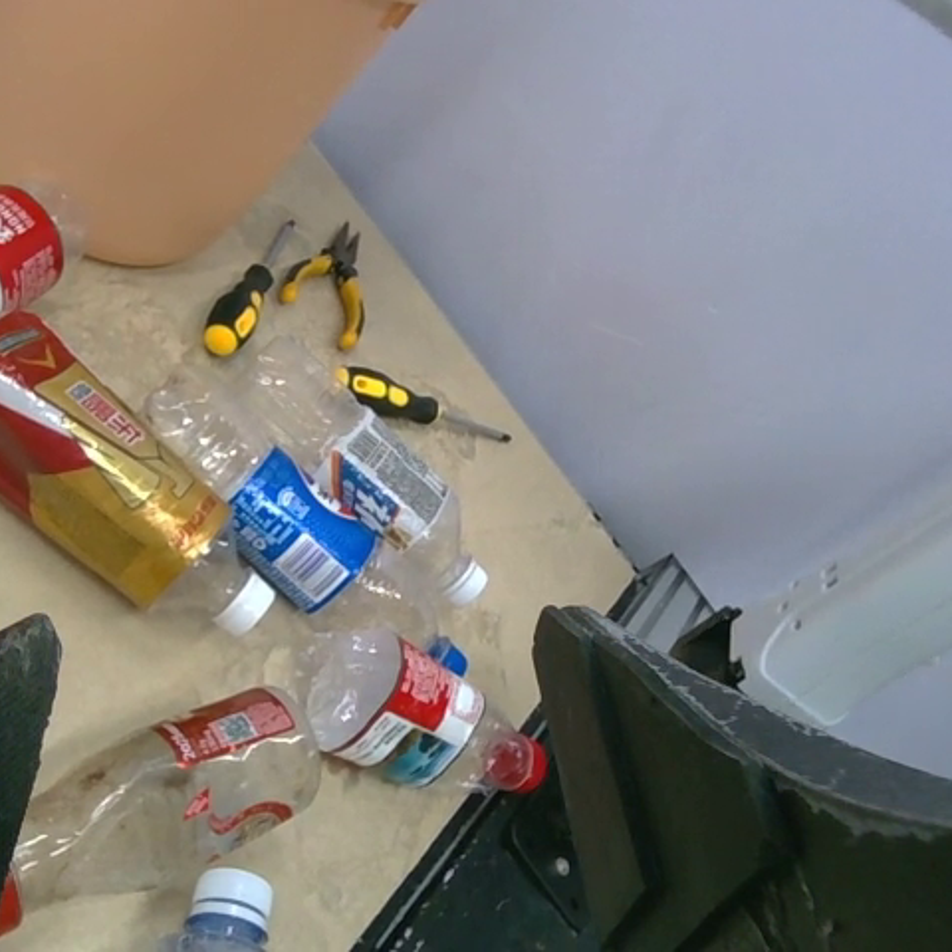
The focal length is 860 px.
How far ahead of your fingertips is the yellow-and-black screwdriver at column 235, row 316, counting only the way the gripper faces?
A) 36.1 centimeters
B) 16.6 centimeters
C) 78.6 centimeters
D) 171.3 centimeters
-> A
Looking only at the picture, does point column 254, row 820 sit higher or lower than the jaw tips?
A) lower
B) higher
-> A
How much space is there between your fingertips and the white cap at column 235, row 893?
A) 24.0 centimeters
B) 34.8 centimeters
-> A
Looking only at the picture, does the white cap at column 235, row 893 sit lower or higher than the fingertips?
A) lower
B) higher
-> A
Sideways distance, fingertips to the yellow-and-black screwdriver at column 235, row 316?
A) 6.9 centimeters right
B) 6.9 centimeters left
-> B
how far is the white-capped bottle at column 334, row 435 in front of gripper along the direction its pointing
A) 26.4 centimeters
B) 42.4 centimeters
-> A
